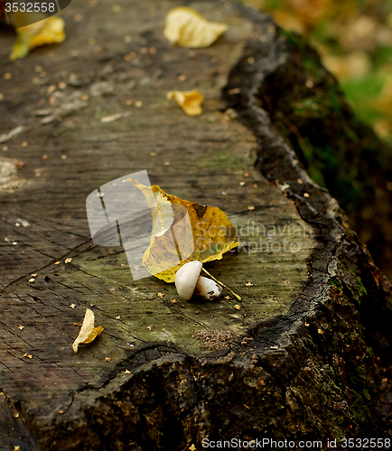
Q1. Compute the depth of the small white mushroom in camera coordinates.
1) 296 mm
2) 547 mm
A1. 1

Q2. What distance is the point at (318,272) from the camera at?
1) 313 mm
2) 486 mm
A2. 1

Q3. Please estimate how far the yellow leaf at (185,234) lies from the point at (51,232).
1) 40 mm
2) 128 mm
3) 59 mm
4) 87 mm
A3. 4

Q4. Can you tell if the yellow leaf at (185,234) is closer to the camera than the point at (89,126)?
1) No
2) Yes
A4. 2

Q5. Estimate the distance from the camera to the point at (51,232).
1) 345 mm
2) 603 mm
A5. 1

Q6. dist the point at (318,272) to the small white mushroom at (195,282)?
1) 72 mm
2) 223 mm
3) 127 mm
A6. 1

